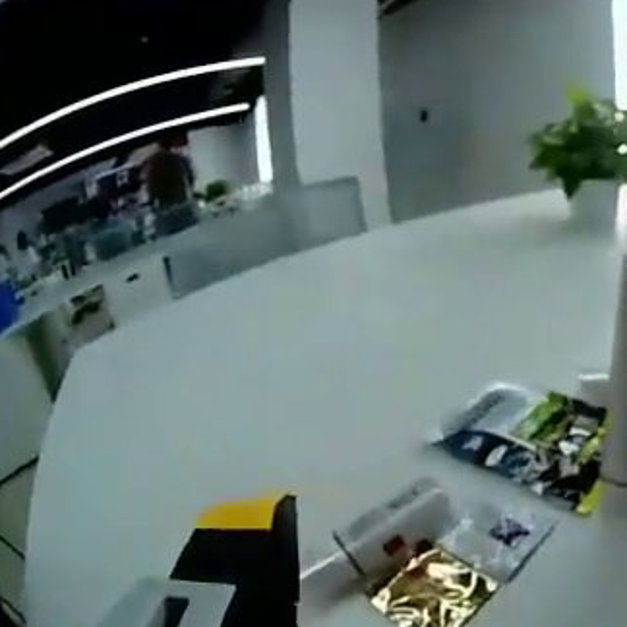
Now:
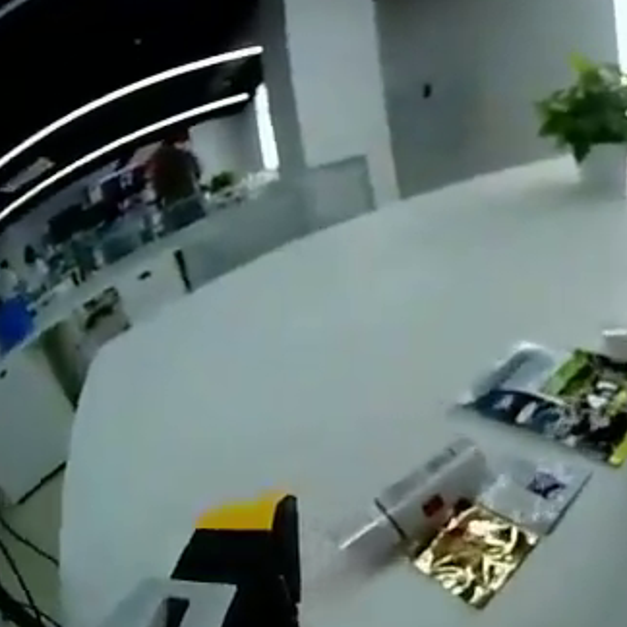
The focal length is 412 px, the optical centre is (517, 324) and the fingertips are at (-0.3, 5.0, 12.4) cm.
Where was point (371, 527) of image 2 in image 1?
[328, 561]
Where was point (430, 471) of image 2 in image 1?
[391, 510]
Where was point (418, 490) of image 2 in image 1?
[379, 528]
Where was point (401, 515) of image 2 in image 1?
[360, 552]
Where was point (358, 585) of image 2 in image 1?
[313, 619]
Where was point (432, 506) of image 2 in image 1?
[392, 545]
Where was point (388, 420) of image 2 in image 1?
[355, 453]
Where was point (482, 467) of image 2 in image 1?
[446, 509]
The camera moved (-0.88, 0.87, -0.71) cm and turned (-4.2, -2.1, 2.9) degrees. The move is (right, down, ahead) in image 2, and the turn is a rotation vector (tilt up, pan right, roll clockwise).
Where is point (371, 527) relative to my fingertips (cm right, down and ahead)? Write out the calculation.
Same point in image 1: (328, 561)
Lens distortion: too large to triangulate
Depth by eye ≈ 22.5 cm
Right of the camera ≈ -9.2 cm
Down from the camera ≈ 12.7 cm
From the fingertips = (right, down, depth) - fingertips = (-9.2, 12.7, 22.5) - (-0.3, 5.0, 12.4) = (-8.9, 7.7, 10.1) cm
Would closing now pinch that exact spot? no
